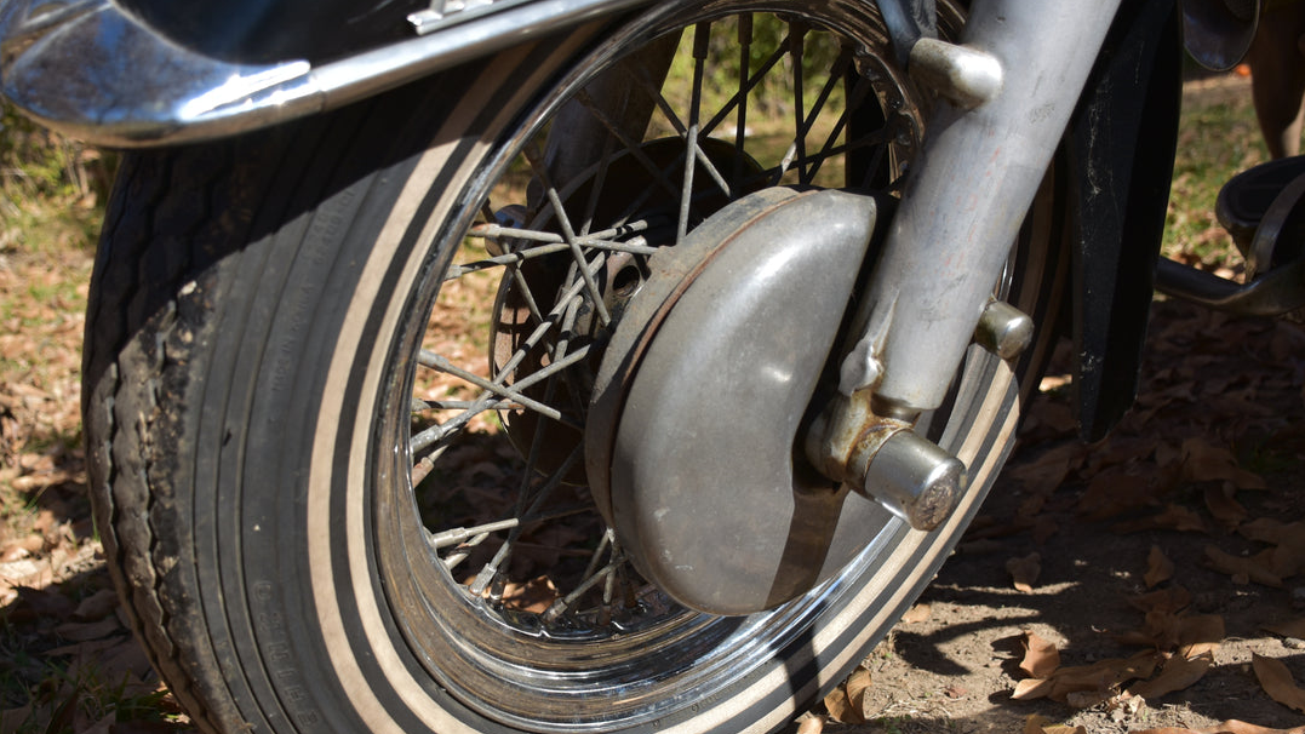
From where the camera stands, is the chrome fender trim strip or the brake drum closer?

The chrome fender trim strip

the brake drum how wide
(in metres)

Around 0.212 metres

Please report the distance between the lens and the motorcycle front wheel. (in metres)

Around 0.803 metres

